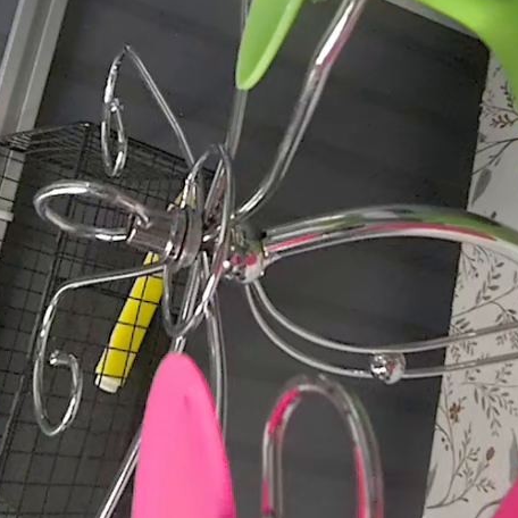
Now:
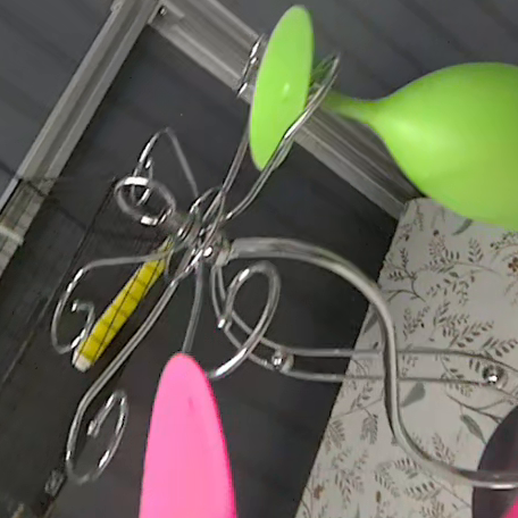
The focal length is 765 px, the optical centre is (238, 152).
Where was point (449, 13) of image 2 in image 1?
out of view
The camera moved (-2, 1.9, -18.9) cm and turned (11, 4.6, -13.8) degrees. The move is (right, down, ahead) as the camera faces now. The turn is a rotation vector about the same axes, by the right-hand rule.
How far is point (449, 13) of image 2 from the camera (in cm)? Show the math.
Same point in image 1: out of view, so can't triangulate
Depth ≈ 66.4 cm
